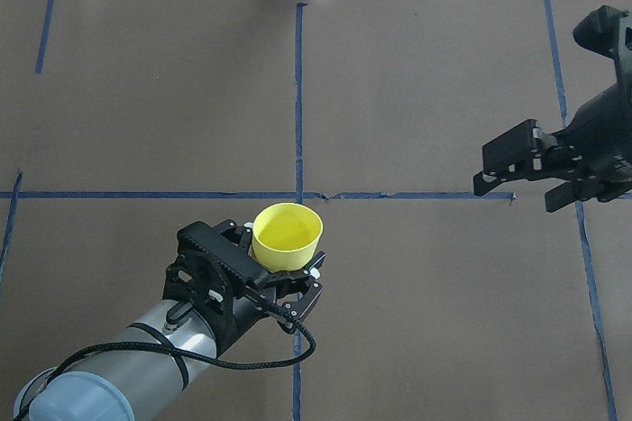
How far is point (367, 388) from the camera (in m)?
0.799
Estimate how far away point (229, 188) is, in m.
0.900
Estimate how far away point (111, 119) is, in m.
0.938
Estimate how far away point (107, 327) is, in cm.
82.7
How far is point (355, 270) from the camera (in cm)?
85.7
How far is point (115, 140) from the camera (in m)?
0.929
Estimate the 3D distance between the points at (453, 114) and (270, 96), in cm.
27.9
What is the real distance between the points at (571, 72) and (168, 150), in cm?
62.9
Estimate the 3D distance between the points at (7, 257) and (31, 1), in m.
0.448
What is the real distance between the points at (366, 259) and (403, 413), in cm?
21.2
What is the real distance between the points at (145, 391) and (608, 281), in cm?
64.1
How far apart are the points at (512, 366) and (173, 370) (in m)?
0.472
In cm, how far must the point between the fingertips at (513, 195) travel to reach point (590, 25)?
17.7
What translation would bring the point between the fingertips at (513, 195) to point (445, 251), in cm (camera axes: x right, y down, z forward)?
-2.2, 5.0, 22.4
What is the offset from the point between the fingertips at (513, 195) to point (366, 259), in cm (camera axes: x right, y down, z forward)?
-13.1, 6.1, 22.1
